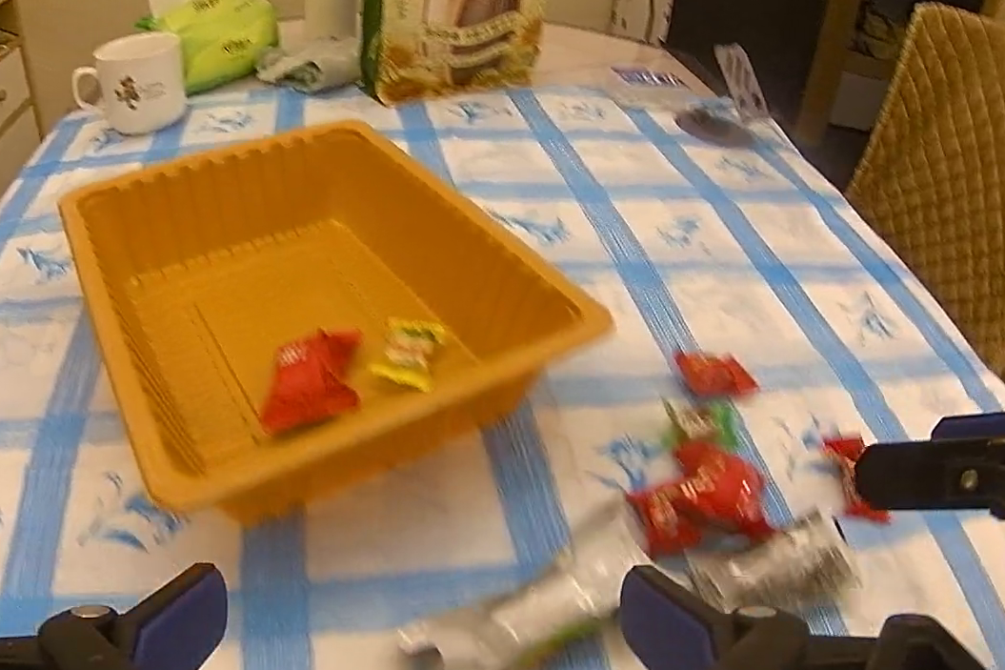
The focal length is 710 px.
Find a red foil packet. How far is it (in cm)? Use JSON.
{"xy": [310, 391], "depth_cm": 33.6}
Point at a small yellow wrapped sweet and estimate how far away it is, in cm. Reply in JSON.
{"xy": [407, 353], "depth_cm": 37.2}
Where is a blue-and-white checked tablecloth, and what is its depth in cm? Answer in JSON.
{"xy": [776, 246], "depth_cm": 50.2}
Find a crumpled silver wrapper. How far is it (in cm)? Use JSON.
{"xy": [519, 627], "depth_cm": 25.4}
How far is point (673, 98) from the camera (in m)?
0.679
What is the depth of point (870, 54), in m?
2.480
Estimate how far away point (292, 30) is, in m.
0.837
